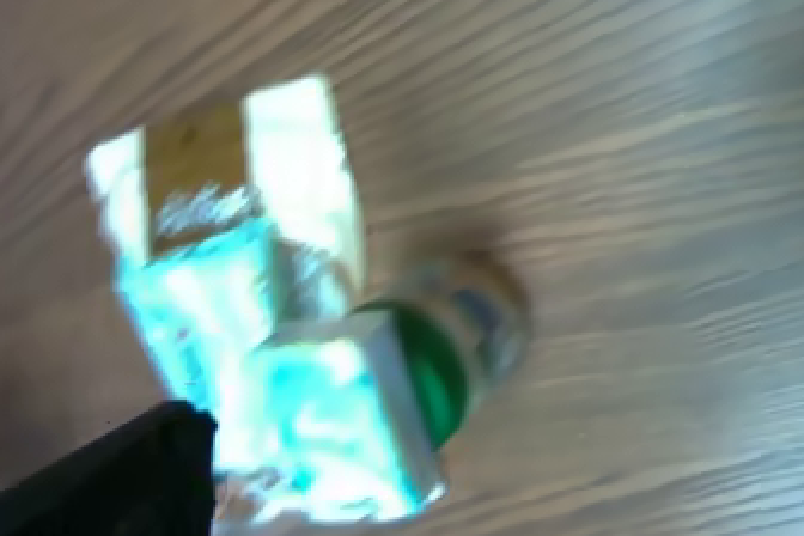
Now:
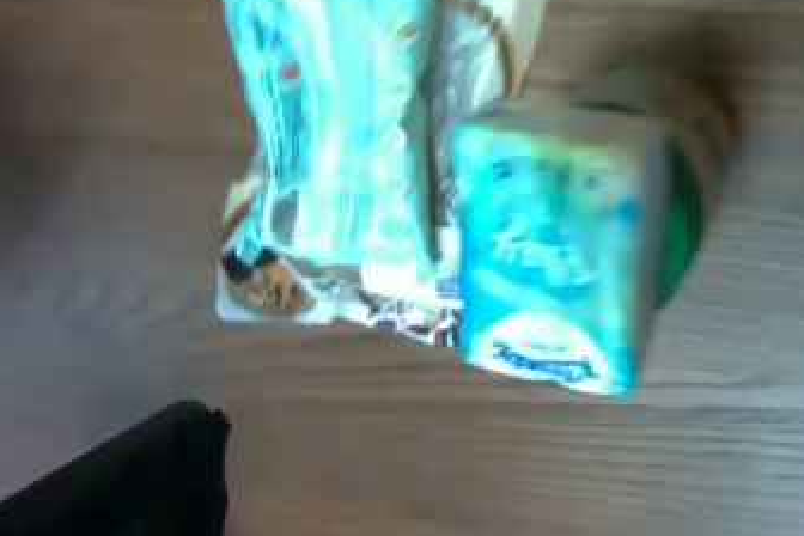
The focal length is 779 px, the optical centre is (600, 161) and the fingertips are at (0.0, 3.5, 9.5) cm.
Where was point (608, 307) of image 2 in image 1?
[377, 451]
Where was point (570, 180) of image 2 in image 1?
[322, 370]
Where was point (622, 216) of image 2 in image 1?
[362, 385]
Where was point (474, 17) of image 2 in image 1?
[309, 255]
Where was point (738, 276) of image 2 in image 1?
[563, 393]
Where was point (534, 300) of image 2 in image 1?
[328, 460]
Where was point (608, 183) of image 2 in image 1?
[346, 364]
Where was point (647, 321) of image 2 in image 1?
[419, 454]
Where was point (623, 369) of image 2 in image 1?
[410, 493]
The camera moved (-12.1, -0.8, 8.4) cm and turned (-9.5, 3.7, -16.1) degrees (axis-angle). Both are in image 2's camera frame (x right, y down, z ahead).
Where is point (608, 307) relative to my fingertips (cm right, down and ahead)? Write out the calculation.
In image 1: (377, 451)
Lens distortion: small
Without the rotation = (377, 451) rotated by (9.5, -3.7, 16.1) degrees = (279, 240)
Shift in x = 279 - 608 = -329 px
Pixels from centre = 279 - 600 = -321 px
Depth = (focal length * move right - pixels from centre * move ahead) / shift = (779 * (-12.1) - (-321) * 8.4) / (-329) = (-9425.9 - (-2696.4)) / (-329) = -6729.5 / (-329) = 20.5 cm
Right of the camera = (x - centre x) * depth / focal length = (608 - 600) * 20.5 / 779 = 0.2 cm
Down from the camera = (y - centre y) * depth / focal length = (307 - 161) * 20.5 / 779 = 3.8 cm
Offset = (right, down, depth) - fingertips = (0.2, 3.8, 20.5) - (0.0, 3.5, 9.5) = (0.2, 0.3, 11.0) cm
Between the fingers? no
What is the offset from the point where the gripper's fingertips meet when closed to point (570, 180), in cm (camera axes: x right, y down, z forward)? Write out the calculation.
In image 1: (322, 370)
Lens distortion: small
Without the rotation = (322, 370) rotated by (9.5, -3.7, 16.1) degrees = (241, 150)
Shift in x = 241 - 570 = -329 px
Pixels from centre = 241 - 600 = -359 px
Depth = (focal length * move right - pixels from centre * move ahead) / shift = (779 * (-12.1) - (-359) * 8.4) / (-329) = (-9425.9 - (-3015.6)) / (-329) = -6410.3 / (-329) = 19.5 cm
Right of the camera = (x - centre x) * depth / focal length = (570 - 600) * 19.5 / 779 = -0.8 cm
Down from the camera = (y - centre y) * depth / focal length = (180 - 161) * 19.5 / 779 = 0.5 cm
Offset = (right, down, depth) - fingertips = (-0.8, 0.5, 19.5) - (0.0, 3.5, 9.5) = (-0.8, -3.0, 10.0) cm
Between the fingers? no
